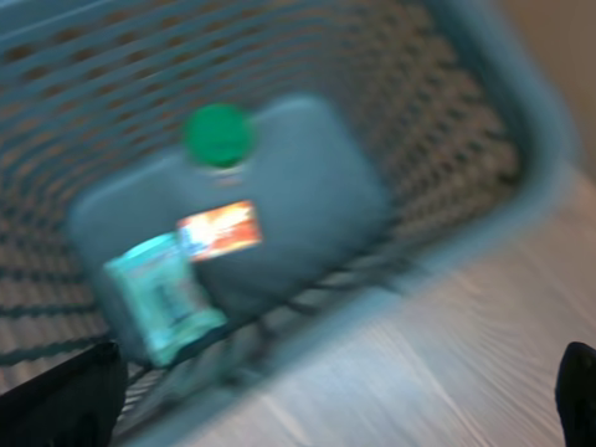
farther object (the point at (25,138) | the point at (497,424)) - the point at (497,424)
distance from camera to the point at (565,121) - 25.9 cm
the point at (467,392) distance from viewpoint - 48.9 cm
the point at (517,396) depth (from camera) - 49.2 cm
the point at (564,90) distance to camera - 55.8 cm
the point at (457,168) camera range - 37.0 cm
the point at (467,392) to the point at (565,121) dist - 36.5 cm
